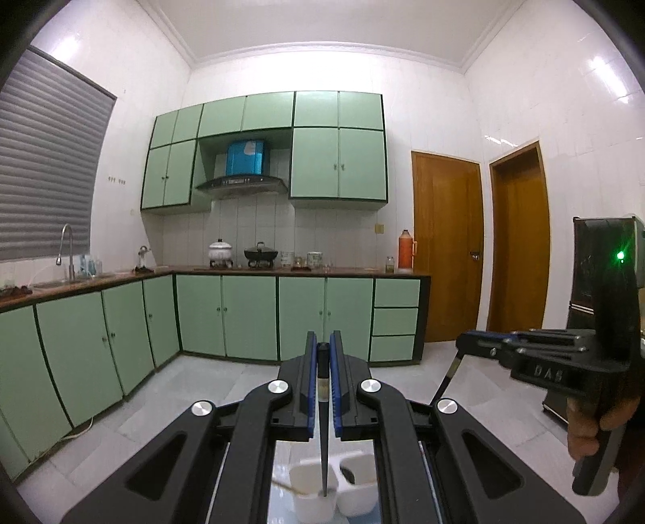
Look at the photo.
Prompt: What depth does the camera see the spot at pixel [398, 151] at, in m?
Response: 2.28 m.

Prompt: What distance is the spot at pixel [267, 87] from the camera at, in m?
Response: 2.19 m.

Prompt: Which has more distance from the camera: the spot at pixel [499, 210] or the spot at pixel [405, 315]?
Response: The spot at pixel [499, 210].

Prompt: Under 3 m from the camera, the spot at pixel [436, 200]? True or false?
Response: True.

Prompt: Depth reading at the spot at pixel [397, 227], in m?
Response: 2.36 m.

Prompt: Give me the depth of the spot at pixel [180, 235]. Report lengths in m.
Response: 2.37 m.

